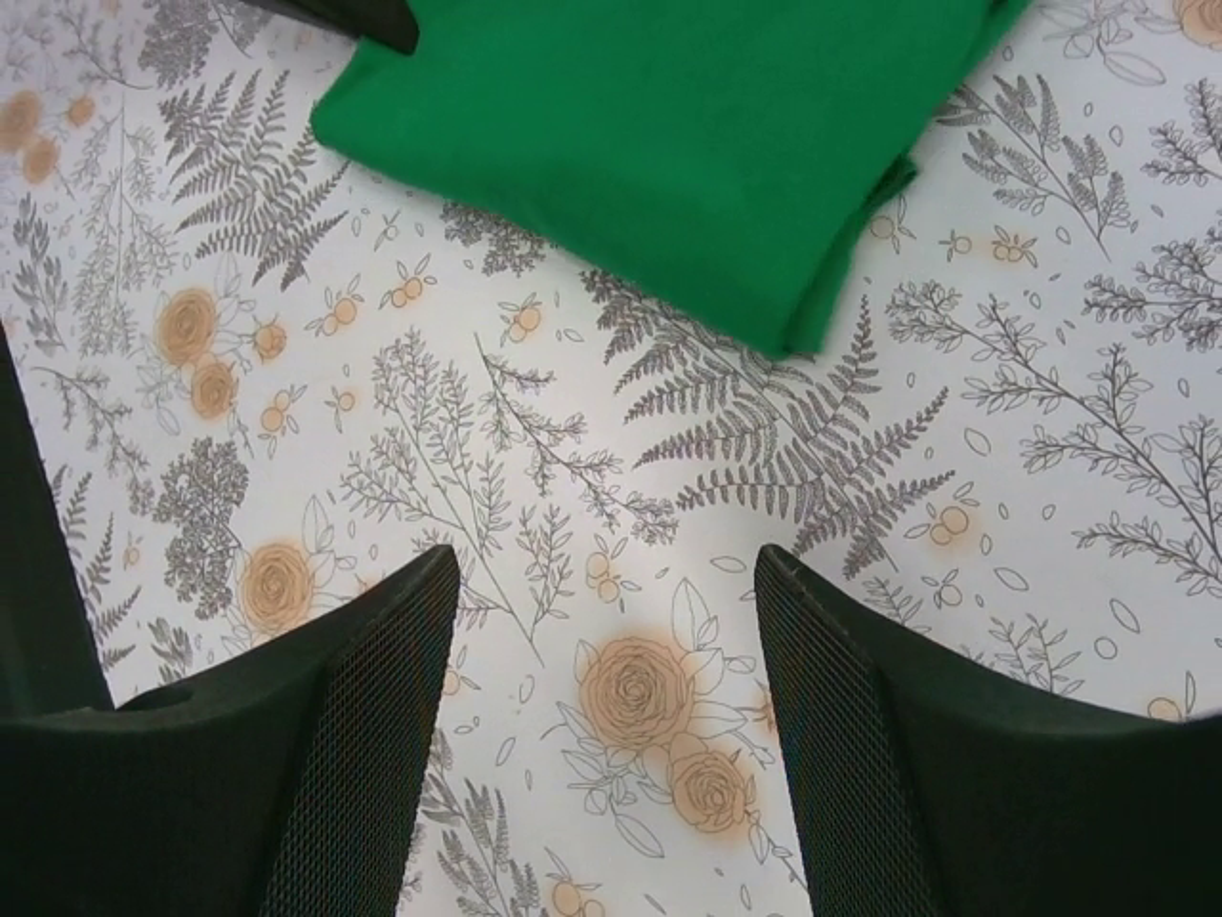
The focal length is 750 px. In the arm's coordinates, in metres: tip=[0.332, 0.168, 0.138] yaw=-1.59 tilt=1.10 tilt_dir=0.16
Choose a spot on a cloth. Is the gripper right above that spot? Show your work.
Cloth: at (711, 151)
Going straight down, the gripper lands at: (723, 586)
Offset right in the picture ≈ 0.002 m
Offset up in the picture ≈ 0.162 m
Picture right, in the arm's axes = (cos(yaw), sin(yaw)) = (cos(-1.59), sin(-1.59)) = (-0.019, -1.000)
Picture up, in the arm's axes = (-sin(yaw), cos(yaw)) = (1.000, -0.019)
Move = offset right × picture right + offset up × picture up = 0.002 × (-0.019, -1.000) + 0.162 × (1.000, -0.019) = (0.162, -0.005) m
Goal = tip + move = (0.332, 0.168) + (0.162, -0.005) = (0.494, 0.163) m
Distance to move = √(0.162² + (-0.005)²) = 0.162 m
Lined up (within 0.02 m)? 0.162 ≥ 0.02, so no
